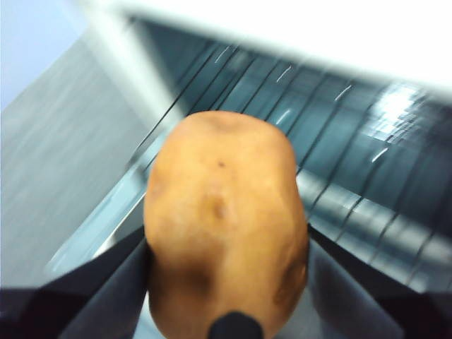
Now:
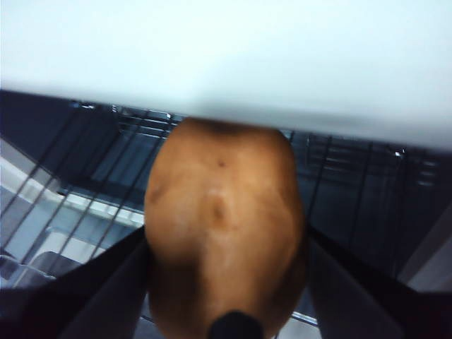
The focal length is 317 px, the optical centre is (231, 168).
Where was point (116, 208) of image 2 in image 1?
hidden
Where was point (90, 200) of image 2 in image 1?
hidden
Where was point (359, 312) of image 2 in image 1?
on the gripper
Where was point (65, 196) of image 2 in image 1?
hidden
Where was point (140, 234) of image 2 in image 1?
on the gripper
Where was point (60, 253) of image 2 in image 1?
hidden
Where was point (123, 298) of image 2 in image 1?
on the gripper
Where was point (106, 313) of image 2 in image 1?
on the gripper
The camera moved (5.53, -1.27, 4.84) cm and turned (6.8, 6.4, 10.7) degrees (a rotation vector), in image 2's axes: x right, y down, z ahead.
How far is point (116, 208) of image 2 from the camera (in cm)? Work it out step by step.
In image 1: hidden, so can't triangulate
Depth ≈ 24.9 cm
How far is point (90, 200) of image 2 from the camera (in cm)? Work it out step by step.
In image 1: hidden, so can't triangulate
Depth ≈ 25.8 cm
